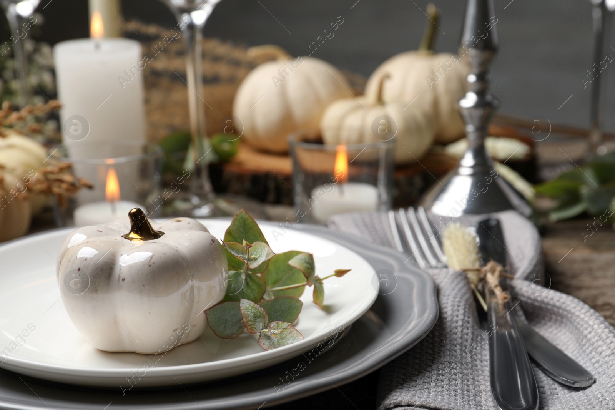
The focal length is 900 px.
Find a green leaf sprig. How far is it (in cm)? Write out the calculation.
Position in the image: (264, 287)
Opposite edges: (244, 211), (270, 348)
Span in the image = sqrt((270 - 244)^2 + (348 - 211)^2) = 139 px
True span: about 6.9 cm
Distance from the camera = focal length * true span / span in the image = 900 * 6.9 / 139 = 44.7 cm
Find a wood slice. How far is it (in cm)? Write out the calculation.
Position in the image: (278, 177)
Opposite edges: (212, 177), (454, 166)
Span in the image = sqrt((454 - 212)^2 + (177 - 166)^2) = 242 px
True span: about 23.1 cm
Distance from the camera = focal length * true span / span in the image = 900 * 23.1 / 242 = 85.9 cm
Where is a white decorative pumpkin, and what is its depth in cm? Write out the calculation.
Position in the image: (141, 282)
Opposite edges: (60, 289), (227, 273)
Span in the image = sqrt((227 - 60)^2 + (289 - 273)^2) = 168 px
True span: about 7.7 cm
Distance from the camera = focal length * true span / span in the image = 900 * 7.7 / 168 = 41.2 cm
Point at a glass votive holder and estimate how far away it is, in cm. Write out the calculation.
Position in the image: (112, 181)
Opposite edges: (56, 206), (160, 170)
Span in the image = sqrt((160 - 56)^2 + (206 - 170)^2) = 110 px
True span: about 7.9 cm
Distance from the camera = focal length * true span / span in the image = 900 * 7.9 / 110 = 64.6 cm
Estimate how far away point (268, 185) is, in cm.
85.4
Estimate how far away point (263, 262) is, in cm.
44.3
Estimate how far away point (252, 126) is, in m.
0.94
